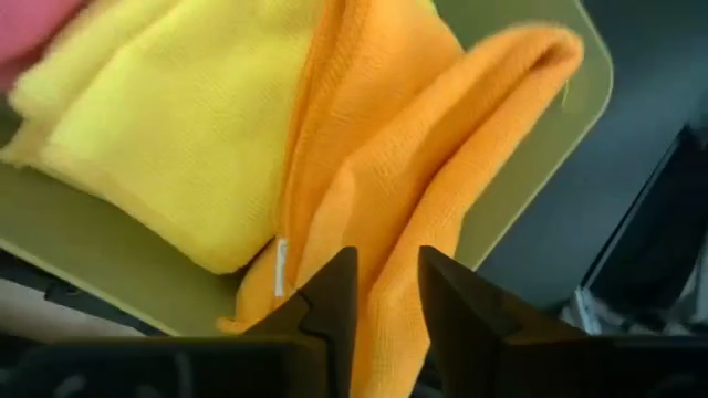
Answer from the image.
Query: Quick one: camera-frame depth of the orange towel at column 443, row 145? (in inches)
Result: 5.7 inches.
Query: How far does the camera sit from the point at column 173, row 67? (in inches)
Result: 5.4 inches.
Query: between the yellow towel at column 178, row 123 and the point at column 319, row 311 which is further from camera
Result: The yellow towel at column 178, row 123.
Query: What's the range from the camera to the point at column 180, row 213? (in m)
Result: 0.149 meters.
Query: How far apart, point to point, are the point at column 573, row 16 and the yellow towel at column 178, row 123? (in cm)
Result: 16.1 centimeters.
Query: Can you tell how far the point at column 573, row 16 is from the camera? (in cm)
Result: 13.9 centimeters.
